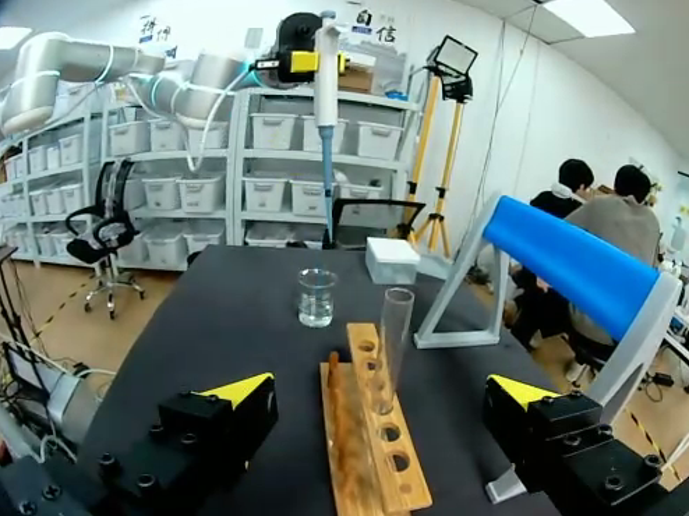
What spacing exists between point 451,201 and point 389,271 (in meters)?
2.110

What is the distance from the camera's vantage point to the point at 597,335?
795 mm

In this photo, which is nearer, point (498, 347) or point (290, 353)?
point (290, 353)

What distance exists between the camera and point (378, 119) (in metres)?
2.162

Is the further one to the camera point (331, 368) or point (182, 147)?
point (182, 147)

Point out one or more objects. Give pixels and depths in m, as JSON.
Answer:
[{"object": "tube", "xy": [394, 334], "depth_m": 0.206}]

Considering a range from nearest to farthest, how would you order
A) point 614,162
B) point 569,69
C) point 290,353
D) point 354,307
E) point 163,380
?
1. point 163,380
2. point 290,353
3. point 354,307
4. point 569,69
5. point 614,162

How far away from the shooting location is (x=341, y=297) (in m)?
0.593

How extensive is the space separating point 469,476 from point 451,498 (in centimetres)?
3.8

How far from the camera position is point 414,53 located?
6.549ft

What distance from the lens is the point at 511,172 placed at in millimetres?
2439

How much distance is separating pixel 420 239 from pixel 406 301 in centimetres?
242.8

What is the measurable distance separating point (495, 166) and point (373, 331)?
265.4 cm

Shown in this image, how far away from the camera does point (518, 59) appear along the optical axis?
199.2 cm

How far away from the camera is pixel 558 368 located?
4.690 feet

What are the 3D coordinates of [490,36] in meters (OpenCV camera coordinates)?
(1.245, -2.100, 1.909)

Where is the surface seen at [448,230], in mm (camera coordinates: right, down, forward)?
(953, -261, 2599)

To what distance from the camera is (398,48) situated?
1.971 meters
